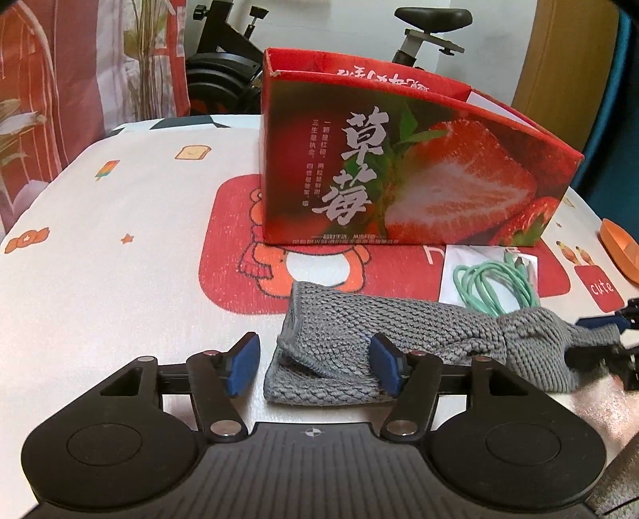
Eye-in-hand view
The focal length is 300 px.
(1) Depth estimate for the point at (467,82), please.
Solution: About 0.776 metres from the camera.
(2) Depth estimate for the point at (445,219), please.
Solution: About 0.229 metres from the camera.
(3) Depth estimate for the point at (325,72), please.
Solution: About 0.314 metres from the camera.
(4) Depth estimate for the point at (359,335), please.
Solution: About 0.141 metres from the camera.
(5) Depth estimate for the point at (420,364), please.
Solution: About 0.087 metres from the camera.
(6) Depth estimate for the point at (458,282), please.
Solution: About 0.214 metres from the camera.
